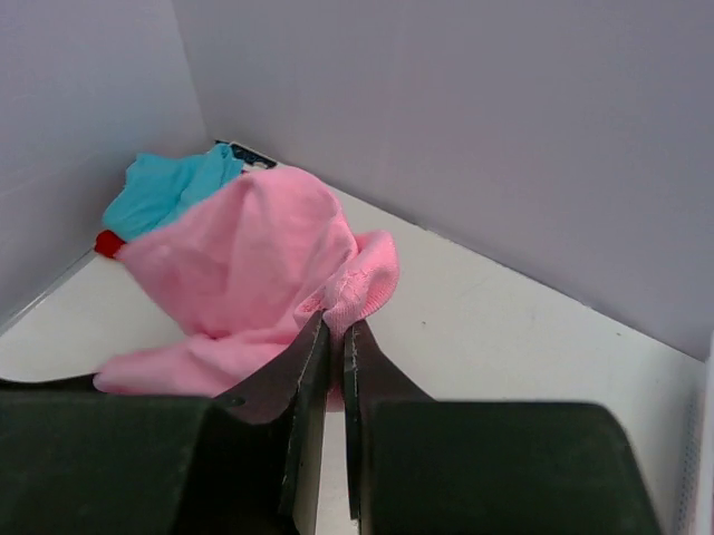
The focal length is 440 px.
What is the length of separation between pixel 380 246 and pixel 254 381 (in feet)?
0.278

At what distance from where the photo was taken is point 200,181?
27.45 inches

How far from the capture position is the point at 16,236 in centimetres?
62.4

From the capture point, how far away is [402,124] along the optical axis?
63.9 cm

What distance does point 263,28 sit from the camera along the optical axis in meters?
0.633

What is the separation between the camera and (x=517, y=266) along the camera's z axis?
731mm

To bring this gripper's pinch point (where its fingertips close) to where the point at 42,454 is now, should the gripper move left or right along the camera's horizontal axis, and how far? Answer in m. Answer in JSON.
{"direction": "left", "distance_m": 0.017}

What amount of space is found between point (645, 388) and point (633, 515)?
726 mm

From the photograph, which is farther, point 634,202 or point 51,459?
point 634,202

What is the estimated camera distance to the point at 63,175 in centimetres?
64.5

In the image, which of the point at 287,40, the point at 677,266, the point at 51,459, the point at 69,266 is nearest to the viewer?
the point at 51,459

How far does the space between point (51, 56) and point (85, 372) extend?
16.51 inches

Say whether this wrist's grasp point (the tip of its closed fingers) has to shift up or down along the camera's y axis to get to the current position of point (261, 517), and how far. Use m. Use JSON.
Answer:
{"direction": "down", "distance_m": 0.020}

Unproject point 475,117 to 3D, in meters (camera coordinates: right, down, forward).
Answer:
(0.155, -0.205, 0.570)

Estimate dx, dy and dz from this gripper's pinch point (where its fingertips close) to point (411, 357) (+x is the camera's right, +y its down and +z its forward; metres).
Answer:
(0.084, 0.103, 0.482)

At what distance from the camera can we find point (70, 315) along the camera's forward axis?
641 millimetres

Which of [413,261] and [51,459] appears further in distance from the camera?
[413,261]

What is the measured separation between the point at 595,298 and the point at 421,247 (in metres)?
0.288

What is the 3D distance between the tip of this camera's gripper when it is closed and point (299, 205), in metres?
0.080

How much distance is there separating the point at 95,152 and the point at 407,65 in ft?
1.618

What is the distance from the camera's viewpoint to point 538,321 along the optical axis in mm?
676

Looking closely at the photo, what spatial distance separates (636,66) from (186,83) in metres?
0.690

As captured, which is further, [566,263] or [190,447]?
[566,263]

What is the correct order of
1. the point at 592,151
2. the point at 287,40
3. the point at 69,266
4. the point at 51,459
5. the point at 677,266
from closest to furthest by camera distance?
1. the point at 51,459
2. the point at 592,151
3. the point at 677,266
4. the point at 287,40
5. the point at 69,266

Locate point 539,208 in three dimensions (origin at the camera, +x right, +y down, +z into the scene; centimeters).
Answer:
(26.1, -9.3, 62.4)

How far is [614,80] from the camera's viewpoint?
1.493 feet

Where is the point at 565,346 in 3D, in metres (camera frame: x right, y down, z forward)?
(0.312, 0.108, 0.653)
